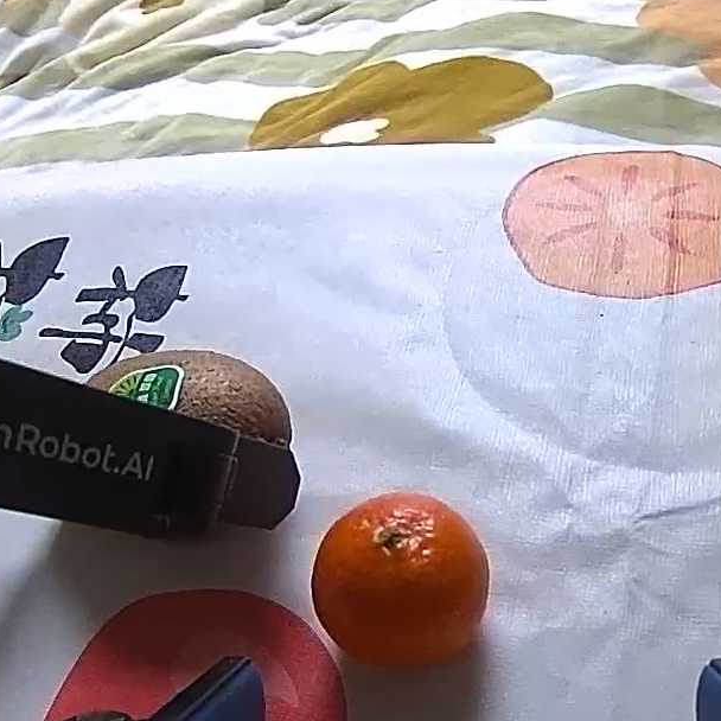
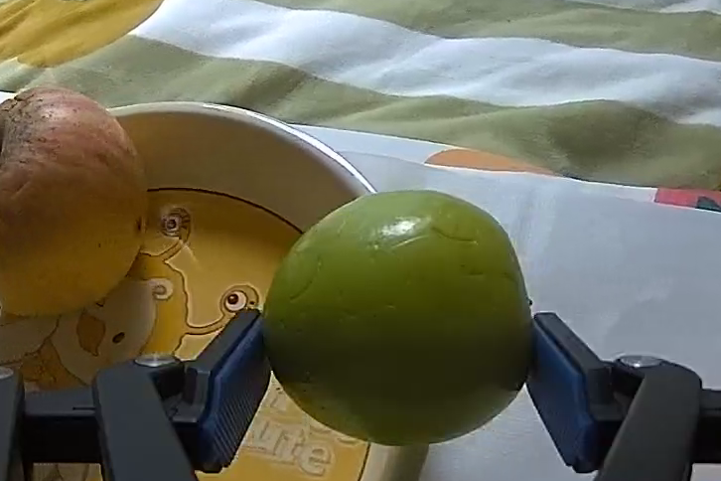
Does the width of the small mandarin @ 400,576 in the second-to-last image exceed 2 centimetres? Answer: yes
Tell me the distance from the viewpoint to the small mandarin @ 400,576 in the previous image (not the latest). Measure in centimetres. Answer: ~17.1 centimetres
